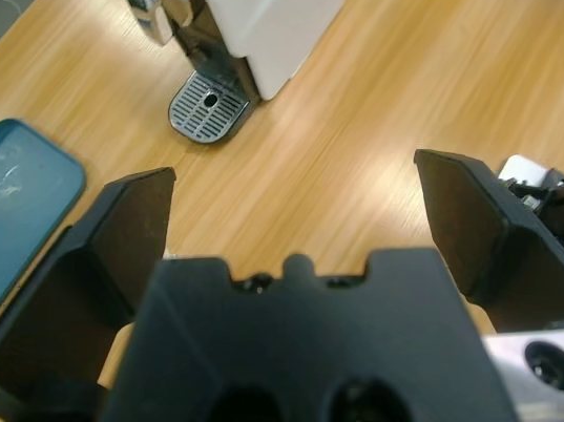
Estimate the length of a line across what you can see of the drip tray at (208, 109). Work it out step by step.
Actual span ≈ 8.7 cm
Edge pixels: (180, 90), (237, 128)
Span in pixels = sqrt((237 - 180)^2 + (128 - 90)^2) = 69 px
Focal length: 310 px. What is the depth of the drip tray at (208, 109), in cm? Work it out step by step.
Depth = focal length * actual span / span in pixels = 310 * 8.7 / 69 = 39.1 cm
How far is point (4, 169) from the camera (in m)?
0.402
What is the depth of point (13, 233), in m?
0.381
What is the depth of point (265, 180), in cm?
37.4
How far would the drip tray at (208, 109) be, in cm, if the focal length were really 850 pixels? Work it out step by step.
Depth = focal length * actual span / span in pixels = 850 * 8.7 / 69 = 107.2 cm
